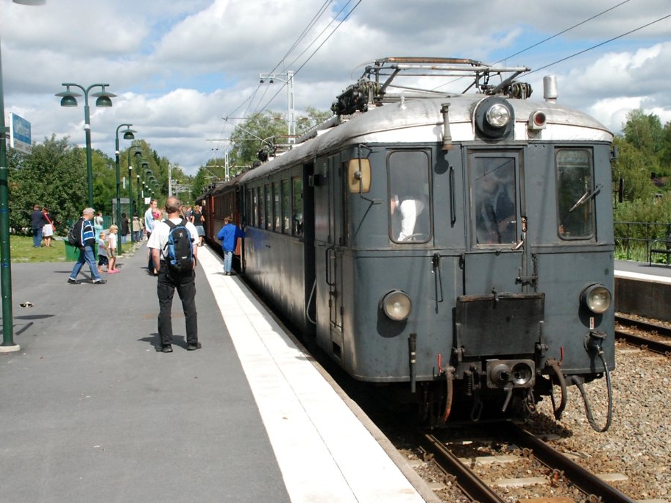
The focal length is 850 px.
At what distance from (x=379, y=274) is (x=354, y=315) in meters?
0.46

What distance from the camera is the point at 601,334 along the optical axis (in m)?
7.26

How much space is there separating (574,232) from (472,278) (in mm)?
1034

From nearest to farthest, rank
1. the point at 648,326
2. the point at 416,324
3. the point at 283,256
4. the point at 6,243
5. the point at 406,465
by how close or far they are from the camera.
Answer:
the point at 406,465
the point at 416,324
the point at 6,243
the point at 283,256
the point at 648,326

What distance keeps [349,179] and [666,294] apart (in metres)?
10.5

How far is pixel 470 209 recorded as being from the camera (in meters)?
7.15

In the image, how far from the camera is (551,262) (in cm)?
722

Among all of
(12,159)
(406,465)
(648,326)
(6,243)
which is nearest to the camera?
(406,465)

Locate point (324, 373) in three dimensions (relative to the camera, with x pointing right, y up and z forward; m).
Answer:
(-0.12, -1.27, 8.75)

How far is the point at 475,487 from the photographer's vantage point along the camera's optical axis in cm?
628

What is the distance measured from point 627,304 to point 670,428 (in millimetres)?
9288

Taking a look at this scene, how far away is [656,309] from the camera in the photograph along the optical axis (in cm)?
1607

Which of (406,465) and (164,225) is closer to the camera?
(406,465)

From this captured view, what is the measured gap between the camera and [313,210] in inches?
379

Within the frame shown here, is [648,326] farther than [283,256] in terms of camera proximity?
Yes

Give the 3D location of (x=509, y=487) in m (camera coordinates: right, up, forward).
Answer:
(1.35, -1.84, 6.53)

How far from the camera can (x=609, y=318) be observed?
24.2ft

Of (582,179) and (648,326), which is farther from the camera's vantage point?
(648,326)

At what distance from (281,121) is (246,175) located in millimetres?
45411

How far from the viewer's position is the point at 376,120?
283 inches

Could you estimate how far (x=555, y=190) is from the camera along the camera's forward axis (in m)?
7.29

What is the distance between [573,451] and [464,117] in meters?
3.13

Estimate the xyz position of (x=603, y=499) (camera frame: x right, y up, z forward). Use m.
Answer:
(1.96, -1.82, 6.12)
